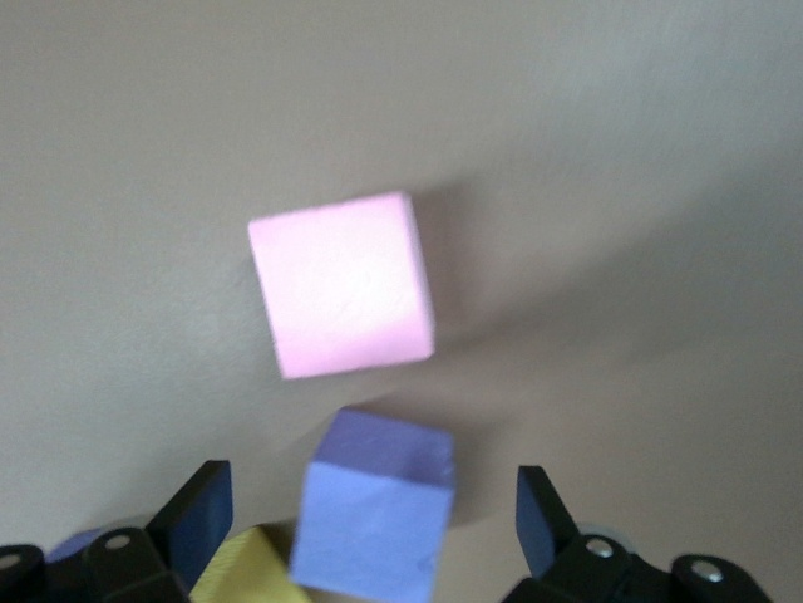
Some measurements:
If you guide a person facing the camera toward the yellow block seen at column 246, row 572 by clock directions, with 12 straight ahead, is it closer to 9 o'clock or 3 o'clock? -> 3 o'clock
Which side edge of the image is the purple block seen at column 380, row 474 not nearer to than the yellow block seen at column 246, row 572, left or right? -> left
If the robot collected items in top-down order as shown in the photo, which of the yellow block seen at column 246, row 572 or the purple block seen at column 380, row 474 would be collected later? -> the yellow block
